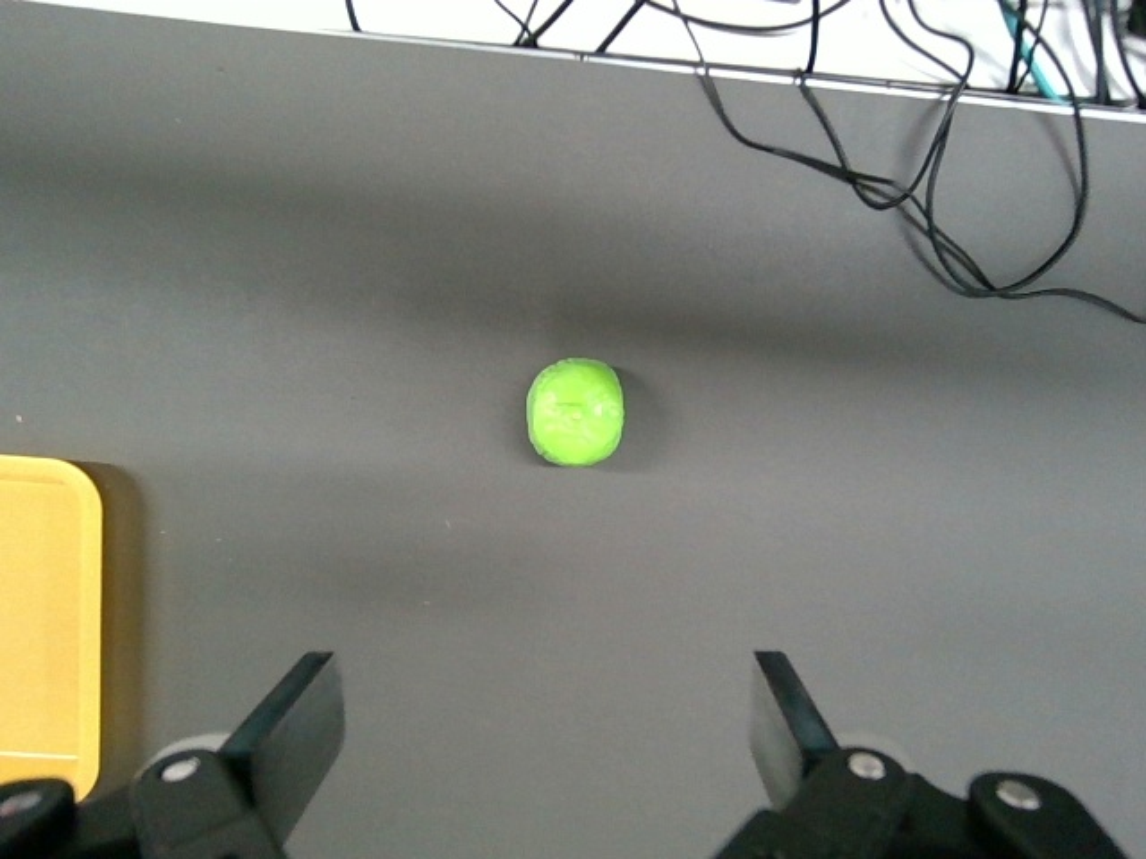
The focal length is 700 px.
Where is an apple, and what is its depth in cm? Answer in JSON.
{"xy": [573, 414], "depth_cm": 43.6}
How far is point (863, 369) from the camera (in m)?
0.513
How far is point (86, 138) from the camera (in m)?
0.493
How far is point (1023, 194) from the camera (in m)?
0.502
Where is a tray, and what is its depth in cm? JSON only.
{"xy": [45, 607], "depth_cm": 52.5}
